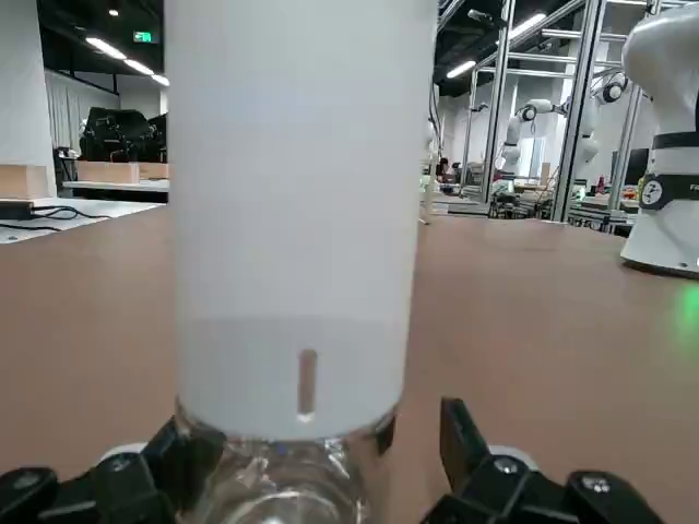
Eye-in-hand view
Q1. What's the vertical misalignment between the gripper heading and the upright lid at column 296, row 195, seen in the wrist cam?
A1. Target offset 7.4 cm up.

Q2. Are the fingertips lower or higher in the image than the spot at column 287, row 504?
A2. In the image, the fingertips appear higher than the spot at column 287, row 504.

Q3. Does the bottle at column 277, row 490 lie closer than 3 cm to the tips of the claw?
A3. no

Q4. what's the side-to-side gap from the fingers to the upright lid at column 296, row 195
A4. From here, 0.2 cm left.

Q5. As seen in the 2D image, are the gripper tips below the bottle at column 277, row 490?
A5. No.

